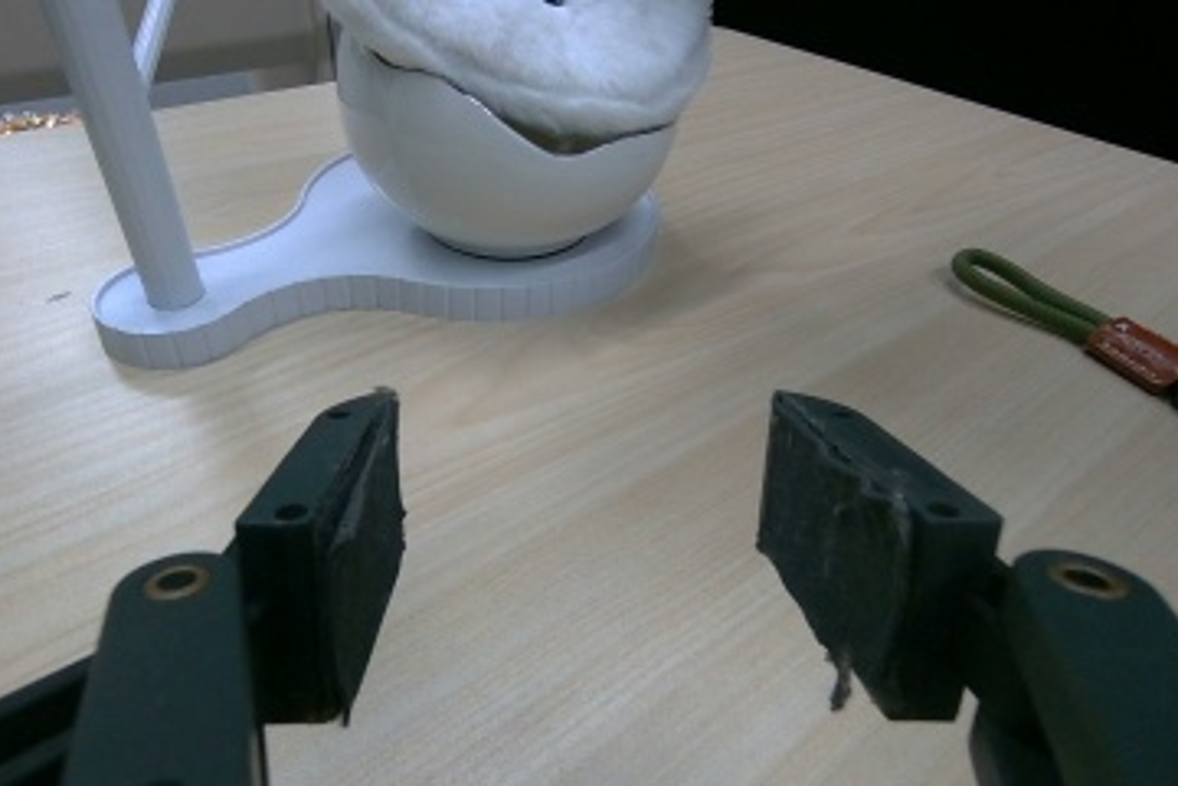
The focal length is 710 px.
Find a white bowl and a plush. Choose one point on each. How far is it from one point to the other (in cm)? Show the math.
White bowl: at (505, 198), depth ≈ 24.6 cm
Plush: at (580, 67), depth ≈ 23.2 cm
Gap across the image ≈ 4.6 cm
Depth gap = 24.6 − 23.2 = 1.4 cm
Distance = √(gap across the image² + depth gap²) = √(4.6² + 1.4²) = 4.8 cm
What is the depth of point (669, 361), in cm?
26.5
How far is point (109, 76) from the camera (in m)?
0.205
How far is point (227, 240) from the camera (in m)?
0.317
